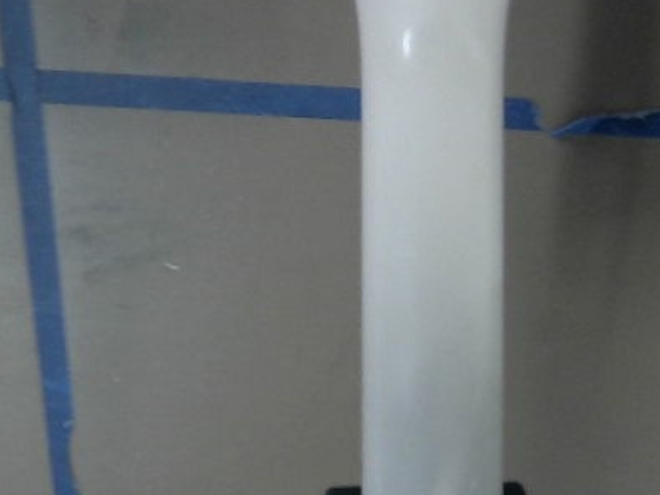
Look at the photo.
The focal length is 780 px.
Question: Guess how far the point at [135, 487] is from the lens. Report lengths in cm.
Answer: 29.0 centimeters

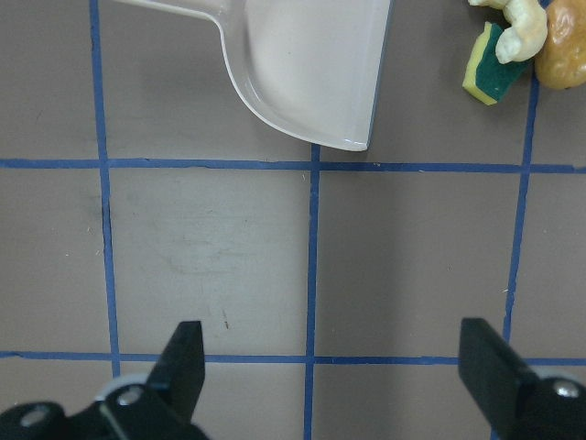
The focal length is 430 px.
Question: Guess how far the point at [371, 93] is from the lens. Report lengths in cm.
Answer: 46.5 centimeters

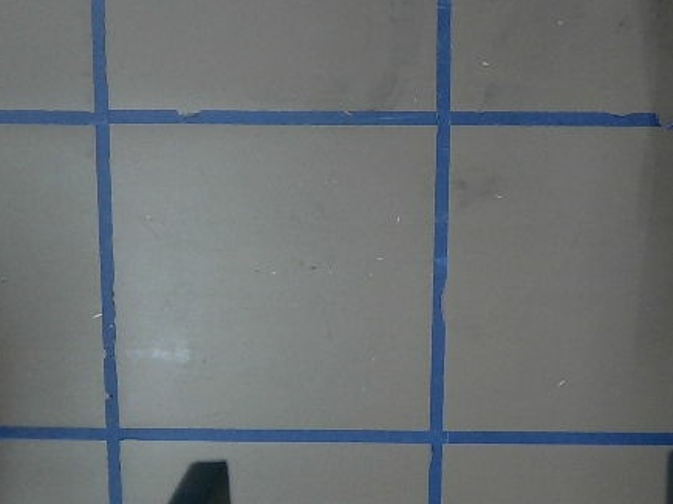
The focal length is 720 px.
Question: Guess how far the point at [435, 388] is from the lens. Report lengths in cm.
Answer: 53.8 centimeters

